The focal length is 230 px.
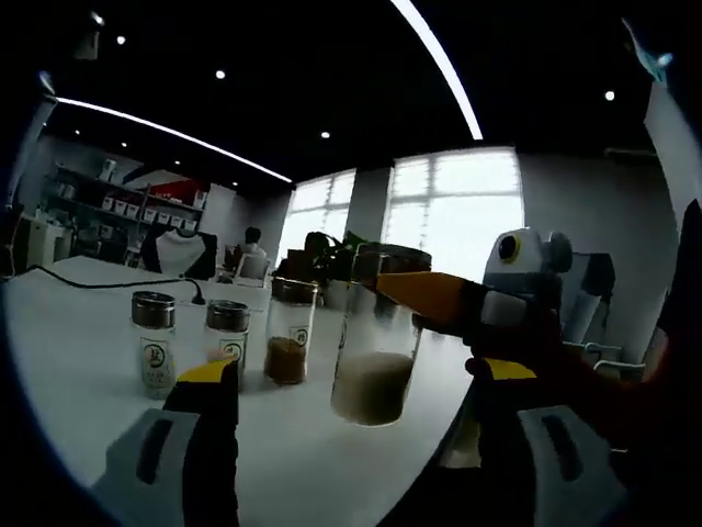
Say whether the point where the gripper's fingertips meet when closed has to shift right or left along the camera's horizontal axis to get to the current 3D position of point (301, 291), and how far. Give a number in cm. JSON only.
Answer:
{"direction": "left", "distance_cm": 5.9}

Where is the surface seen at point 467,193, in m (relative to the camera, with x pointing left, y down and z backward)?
(-1.238, -0.775, -2.326)

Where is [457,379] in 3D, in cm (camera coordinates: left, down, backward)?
(-16.2, 19.0, -31.6)

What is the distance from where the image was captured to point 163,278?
70.5 centimetres

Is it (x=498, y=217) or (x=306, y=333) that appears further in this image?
(x=498, y=217)

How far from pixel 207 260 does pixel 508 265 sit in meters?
1.264

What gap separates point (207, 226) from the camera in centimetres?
418.4

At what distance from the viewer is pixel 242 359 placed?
0.189 metres

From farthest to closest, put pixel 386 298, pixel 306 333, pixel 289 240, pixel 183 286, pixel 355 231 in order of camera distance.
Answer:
pixel 289 240, pixel 355 231, pixel 183 286, pixel 306 333, pixel 386 298

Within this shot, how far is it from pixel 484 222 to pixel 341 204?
6.998ft

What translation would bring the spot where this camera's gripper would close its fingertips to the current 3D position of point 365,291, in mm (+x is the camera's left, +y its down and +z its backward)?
(-7, -34, -7)

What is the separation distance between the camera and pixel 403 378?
0.127 metres

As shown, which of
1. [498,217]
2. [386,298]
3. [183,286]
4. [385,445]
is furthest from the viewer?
[498,217]

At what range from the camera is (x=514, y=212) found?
76.85 inches

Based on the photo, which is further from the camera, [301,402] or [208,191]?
[208,191]

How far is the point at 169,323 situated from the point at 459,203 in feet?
8.816

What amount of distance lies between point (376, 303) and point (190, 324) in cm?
38.7

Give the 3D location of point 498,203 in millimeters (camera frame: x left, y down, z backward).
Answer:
(-1499, -627, -2086)

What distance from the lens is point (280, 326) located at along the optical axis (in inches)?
9.25

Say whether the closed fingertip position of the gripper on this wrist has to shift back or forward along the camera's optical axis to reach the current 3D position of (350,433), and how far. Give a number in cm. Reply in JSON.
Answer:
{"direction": "forward", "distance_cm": 3.5}

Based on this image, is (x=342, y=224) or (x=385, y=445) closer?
(x=385, y=445)

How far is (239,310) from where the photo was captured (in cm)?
19.2

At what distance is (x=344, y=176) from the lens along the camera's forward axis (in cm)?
360.8

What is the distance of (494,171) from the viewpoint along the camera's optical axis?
2149 millimetres

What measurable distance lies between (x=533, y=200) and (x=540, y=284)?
2.432 meters

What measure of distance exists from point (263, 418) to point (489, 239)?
245.0 centimetres

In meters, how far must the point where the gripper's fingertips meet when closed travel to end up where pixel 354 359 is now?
0.008
